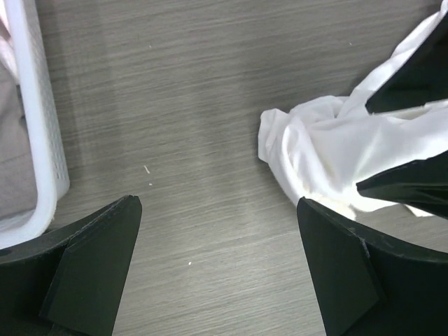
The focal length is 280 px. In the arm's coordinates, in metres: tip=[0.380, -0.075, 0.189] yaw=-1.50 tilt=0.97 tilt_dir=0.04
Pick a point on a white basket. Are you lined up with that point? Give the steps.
White basket: pixel (22, 227)
Going straight down, the gripper lands at: (212, 198)
Gap right in the picture ≈ -0.146 m
Gap up in the picture ≈ -0.022 m
Picture right, in the arm's axes = (cos(yaw), sin(yaw)) = (cos(-1.50), sin(-1.50)) = (0.071, -0.997)
Picture up, in the arm's axes = (-sin(yaw), cos(yaw)) = (0.997, 0.071)
Move = gap right * picture right + gap up * picture up = -0.146 * (0.071, -0.997) + (-0.022) * (0.997, 0.071) = (-0.032, 0.144) m
Target = tip + move = (0.380, -0.075) + (-0.032, 0.144) = (0.348, 0.069) m
Length of the move = sqrt((-0.032)^2 + 0.144^2) = 0.148 m
Lined up (within 0.02 m)? 0.148 >= 0.02, so no
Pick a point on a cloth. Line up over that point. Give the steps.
Cloth: pixel (323, 147)
Going straight down, the gripper lands at: (212, 198)
Gap right in the picture ≈ 0.092 m
Gap up in the picture ≈ 0.046 m
Picture right, in the arm's axes = (cos(yaw), sin(yaw)) = (cos(-1.50), sin(-1.50)) = (0.071, -0.997)
Picture up, in the arm's axes = (-sin(yaw), cos(yaw)) = (0.997, 0.071)
Move = gap right * picture right + gap up * picture up = 0.092 * (0.071, -0.997) + 0.046 * (0.997, 0.071) = (0.052, -0.088) m
Target = tip + move = (0.380, -0.075) + (0.052, -0.088) = (0.432, -0.163) m
Length of the move = sqrt(0.052^2 + (-0.088)^2) = 0.102 m
Lined up to begin with (within 0.02 m)? 0.102 >= 0.02, so no
